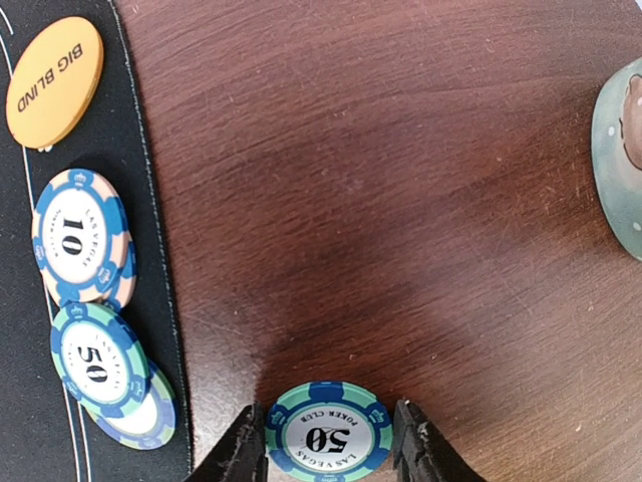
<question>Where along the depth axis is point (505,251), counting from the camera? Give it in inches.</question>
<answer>Estimated at 3.5 inches.</answer>
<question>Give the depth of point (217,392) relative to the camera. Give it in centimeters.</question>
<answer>Looks like 9.2 centimeters.</answer>
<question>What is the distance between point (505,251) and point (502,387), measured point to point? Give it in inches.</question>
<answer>1.7 inches</answer>
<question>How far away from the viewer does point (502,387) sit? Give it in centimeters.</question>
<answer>The depth is 9.2 centimeters.</answer>
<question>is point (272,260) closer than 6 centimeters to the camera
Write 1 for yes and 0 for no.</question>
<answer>0</answer>
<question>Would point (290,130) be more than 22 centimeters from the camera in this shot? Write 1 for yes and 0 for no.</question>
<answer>0</answer>
